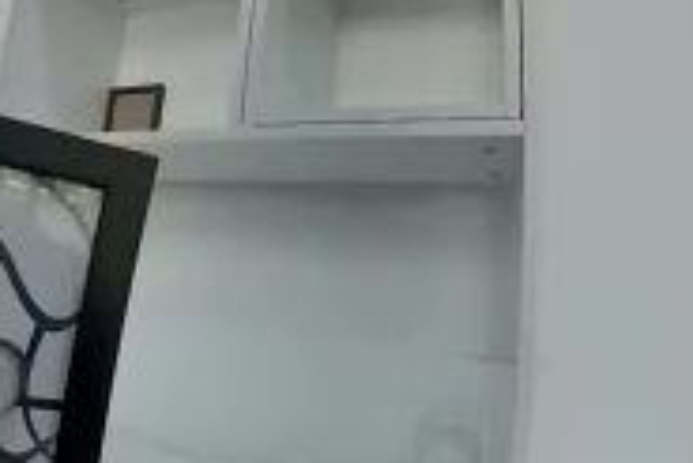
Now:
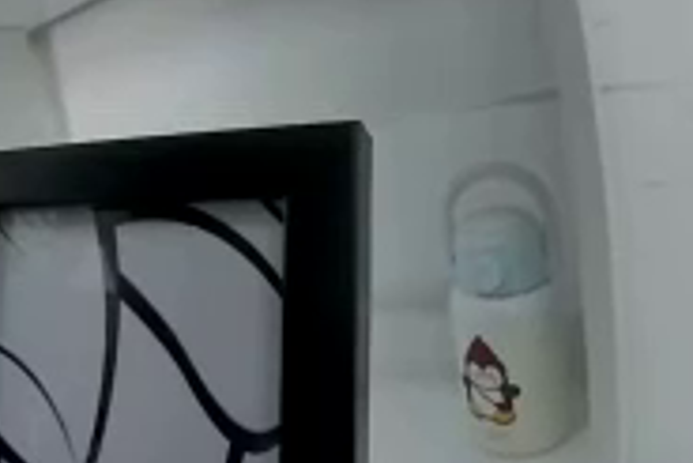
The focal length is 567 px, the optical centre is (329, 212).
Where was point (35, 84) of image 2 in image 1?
hidden
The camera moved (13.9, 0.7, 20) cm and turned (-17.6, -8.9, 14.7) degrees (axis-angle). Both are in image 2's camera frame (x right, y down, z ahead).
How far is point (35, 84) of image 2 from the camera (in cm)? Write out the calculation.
Match in image 1: hidden, so can't triangulate
Estimated depth: about 74.0 cm
